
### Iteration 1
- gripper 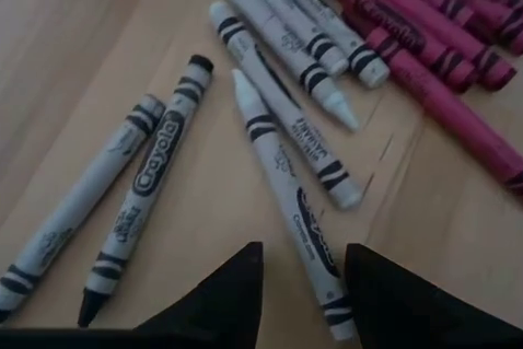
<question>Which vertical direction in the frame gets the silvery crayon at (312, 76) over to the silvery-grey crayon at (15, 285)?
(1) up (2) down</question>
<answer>2</answer>
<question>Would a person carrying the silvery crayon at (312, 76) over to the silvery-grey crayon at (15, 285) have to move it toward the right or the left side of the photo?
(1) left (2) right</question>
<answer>1</answer>

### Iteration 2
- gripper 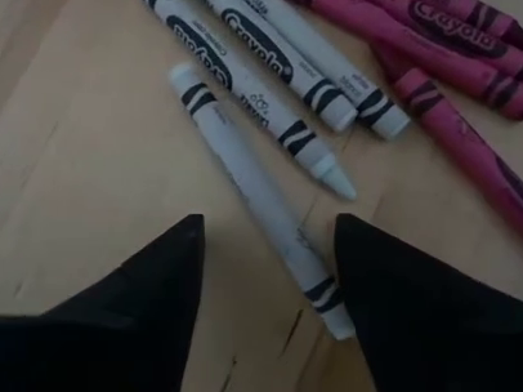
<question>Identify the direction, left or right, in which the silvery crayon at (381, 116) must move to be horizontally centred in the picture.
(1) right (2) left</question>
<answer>2</answer>
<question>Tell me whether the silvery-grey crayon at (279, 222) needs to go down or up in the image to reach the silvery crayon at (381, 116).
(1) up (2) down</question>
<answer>1</answer>
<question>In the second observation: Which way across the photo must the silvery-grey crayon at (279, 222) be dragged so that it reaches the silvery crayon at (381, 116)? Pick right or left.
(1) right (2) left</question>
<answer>1</answer>
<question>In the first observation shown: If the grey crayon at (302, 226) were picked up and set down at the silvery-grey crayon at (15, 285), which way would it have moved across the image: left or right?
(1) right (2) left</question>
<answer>2</answer>
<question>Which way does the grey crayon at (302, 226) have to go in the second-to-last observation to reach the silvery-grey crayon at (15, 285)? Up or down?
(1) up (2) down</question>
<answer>2</answer>
